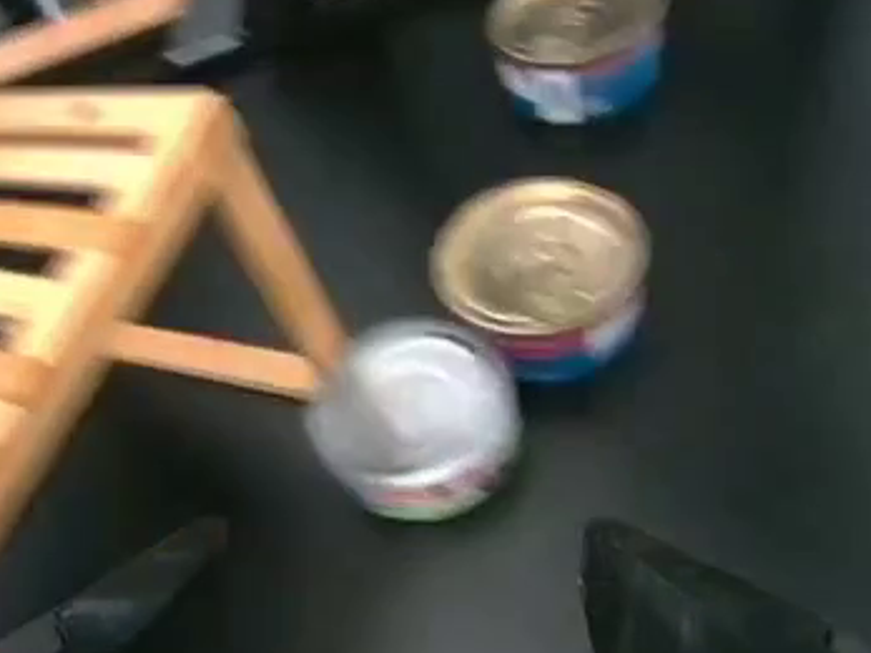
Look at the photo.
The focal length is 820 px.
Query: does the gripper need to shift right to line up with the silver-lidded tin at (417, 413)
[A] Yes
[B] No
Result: [A]
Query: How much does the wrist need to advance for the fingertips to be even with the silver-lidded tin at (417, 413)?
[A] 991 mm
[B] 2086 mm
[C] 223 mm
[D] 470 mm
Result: [C]
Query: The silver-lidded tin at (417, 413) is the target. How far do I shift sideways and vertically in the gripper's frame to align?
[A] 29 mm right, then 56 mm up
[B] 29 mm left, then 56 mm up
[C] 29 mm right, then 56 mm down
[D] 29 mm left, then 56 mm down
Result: [C]
